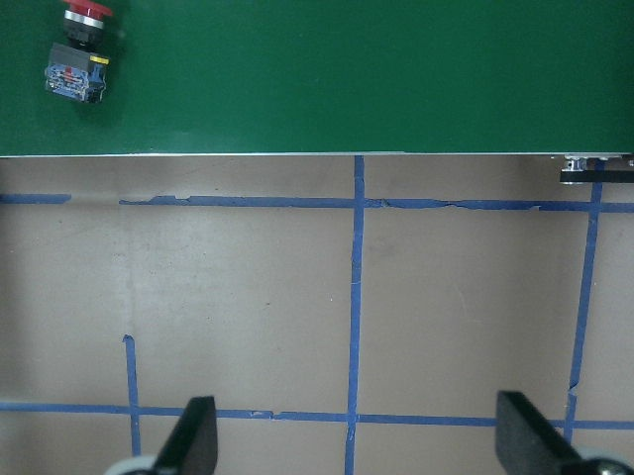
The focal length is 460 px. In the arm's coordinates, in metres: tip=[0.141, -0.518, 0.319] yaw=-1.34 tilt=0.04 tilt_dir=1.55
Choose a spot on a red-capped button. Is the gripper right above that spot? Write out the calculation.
Red-capped button: at (80, 54)
Going straight down, the gripper lands at: (343, 261)
Offset right in the image ≈ -0.208 m
Offset up in the image ≈ 0.187 m
Image right, in the arm's axes = (cos(yaw), sin(yaw)) = (cos(-1.34), sin(-1.34)) = (0.229, -0.973)
Image up, in the arm's axes = (-sin(yaw), cos(yaw)) = (0.973, 0.229)
Move = offset right × image right + offset up × image up = -0.208 × (0.229, -0.973) + 0.187 × (0.973, 0.229) = (0.134, 0.245) m
Target = tip + move = (0.141, -0.518) + (0.134, 0.245) = (0.275, -0.273) m
Length of the move = √(0.134² + 0.245²) = 0.279 m
Lined up (within 0.02 m)? 0.279 ≥ 0.02, so no
